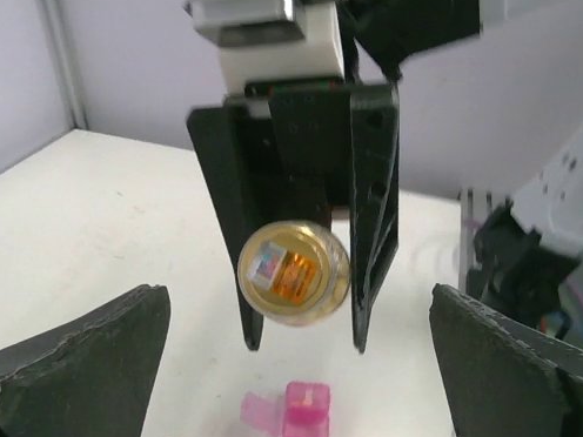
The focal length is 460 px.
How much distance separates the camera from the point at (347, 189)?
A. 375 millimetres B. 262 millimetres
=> B
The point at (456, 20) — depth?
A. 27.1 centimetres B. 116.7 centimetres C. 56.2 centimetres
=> A
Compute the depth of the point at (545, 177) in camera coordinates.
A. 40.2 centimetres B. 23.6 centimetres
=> A
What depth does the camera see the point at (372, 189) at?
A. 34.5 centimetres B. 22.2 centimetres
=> B
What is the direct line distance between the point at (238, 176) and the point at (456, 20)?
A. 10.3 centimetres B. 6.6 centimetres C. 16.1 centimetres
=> C
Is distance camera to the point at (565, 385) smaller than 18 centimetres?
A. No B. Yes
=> B
